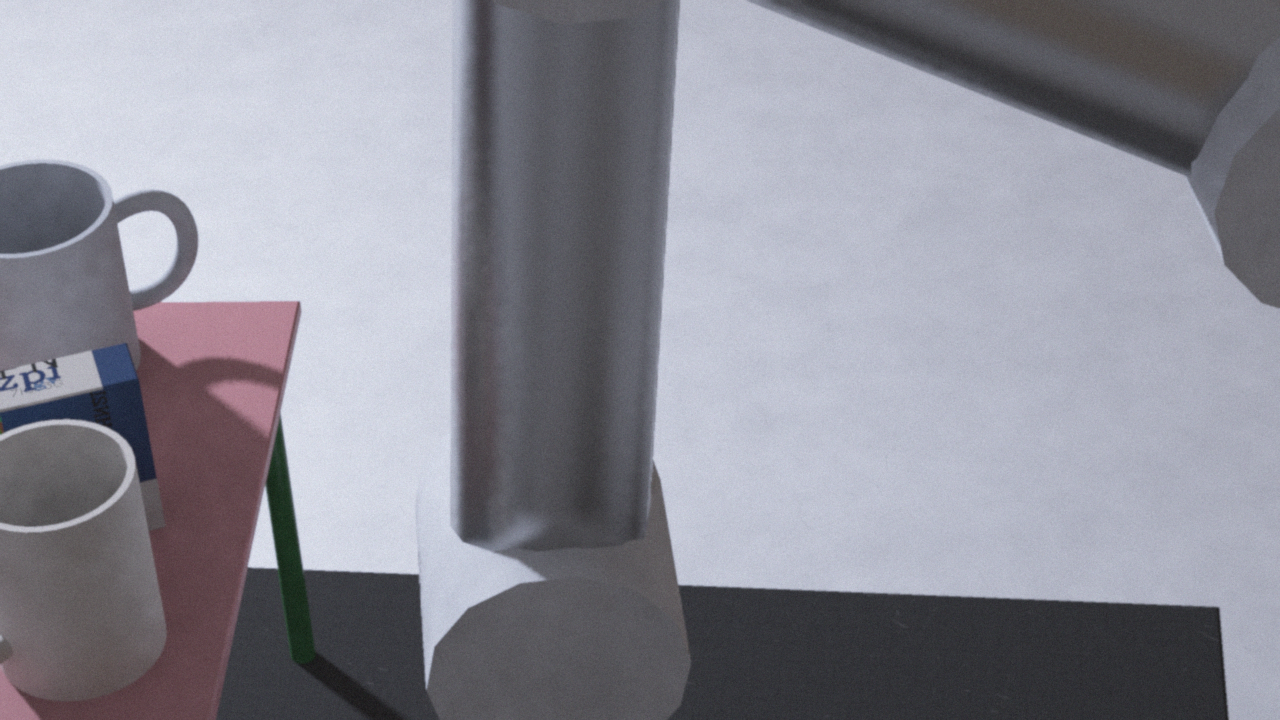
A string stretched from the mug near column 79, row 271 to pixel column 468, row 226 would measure 0.26m.
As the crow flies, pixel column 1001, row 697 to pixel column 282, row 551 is 0.35m.
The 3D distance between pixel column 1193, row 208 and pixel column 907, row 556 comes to 0.60m.
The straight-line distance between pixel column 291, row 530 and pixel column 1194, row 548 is 1.27m.
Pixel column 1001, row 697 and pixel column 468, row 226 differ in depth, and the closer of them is pixel column 468, row 226.
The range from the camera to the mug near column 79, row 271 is 1.24m.
